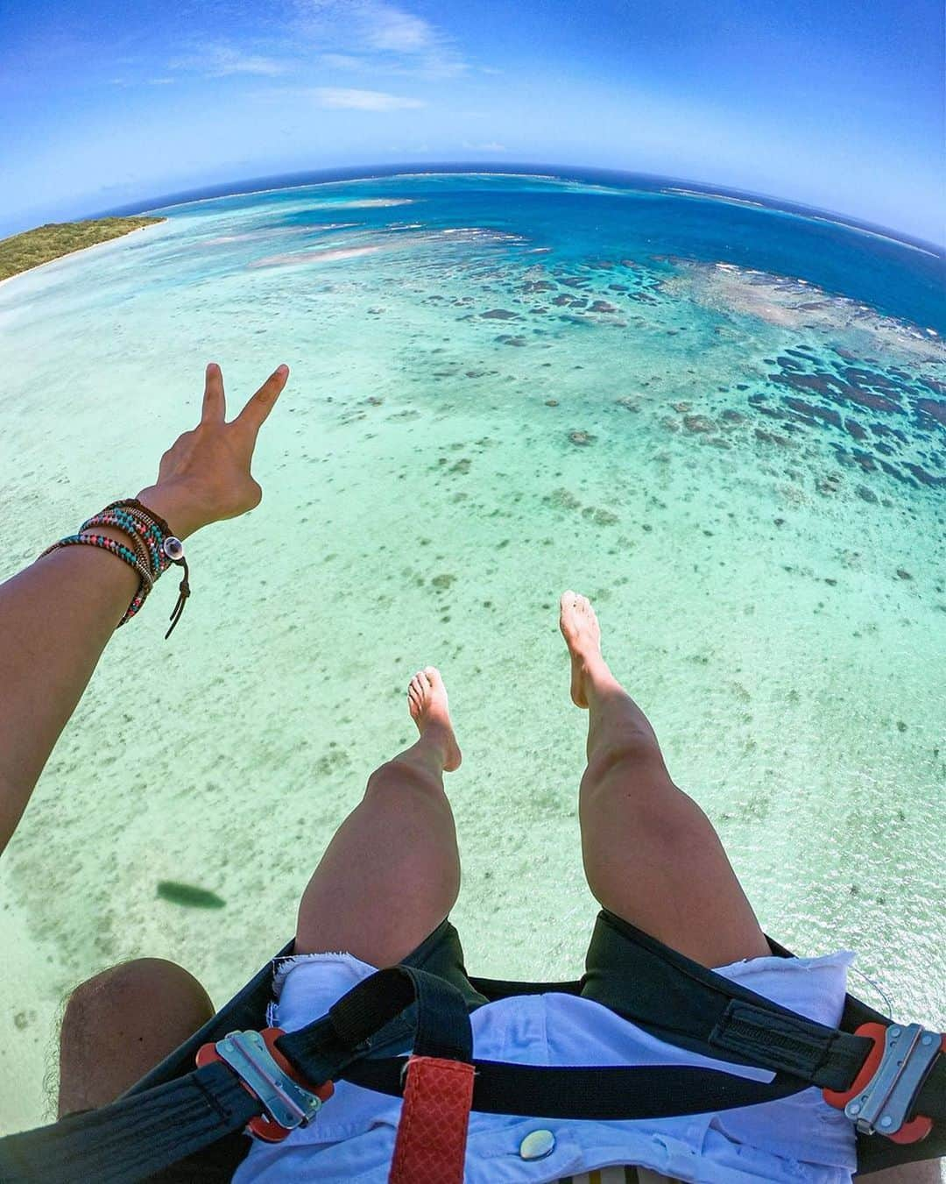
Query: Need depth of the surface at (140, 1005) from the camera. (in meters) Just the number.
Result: 0.589
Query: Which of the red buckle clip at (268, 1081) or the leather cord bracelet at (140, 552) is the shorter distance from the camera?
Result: red buckle clip
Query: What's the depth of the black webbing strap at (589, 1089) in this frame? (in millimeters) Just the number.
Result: 456
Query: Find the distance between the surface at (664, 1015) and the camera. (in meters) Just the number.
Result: 0.503
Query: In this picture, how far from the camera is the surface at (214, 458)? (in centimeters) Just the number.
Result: 67.8
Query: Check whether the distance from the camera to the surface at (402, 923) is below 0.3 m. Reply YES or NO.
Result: NO.
